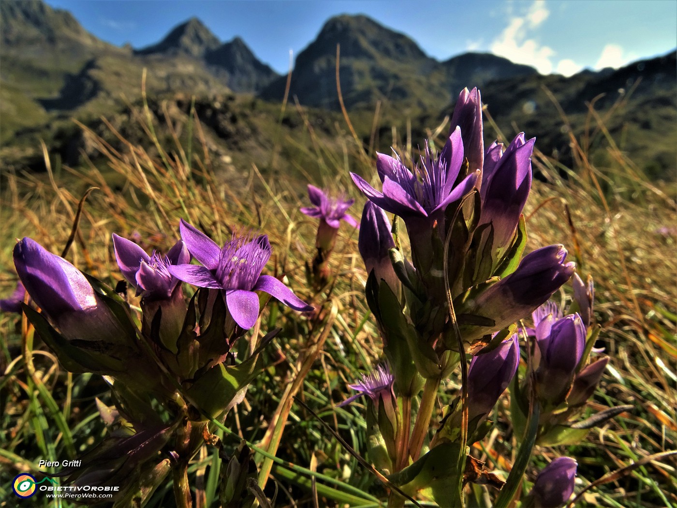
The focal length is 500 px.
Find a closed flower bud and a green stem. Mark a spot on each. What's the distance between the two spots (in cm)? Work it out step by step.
Closed flower bud: at (519, 291), depth: about 8.2 cm
Green stem: at (424, 416), depth: about 9.3 cm
Offset in the image plane: about 2.8 cm
Depth offset = 9.3 - 8.2 = 1.1 cm
Straight-line distance = sqrt(offset in the image plane^2 + depth offset^2) = sqrt(2.8^2 + 1.1^2) = 3.0 cm
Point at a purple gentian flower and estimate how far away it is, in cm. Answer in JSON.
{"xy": [233, 272], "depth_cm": 9.3}
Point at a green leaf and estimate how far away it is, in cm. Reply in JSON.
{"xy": [72, 351], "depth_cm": 8.3}
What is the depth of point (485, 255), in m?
0.087
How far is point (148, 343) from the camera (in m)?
0.090
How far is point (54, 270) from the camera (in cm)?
8.5
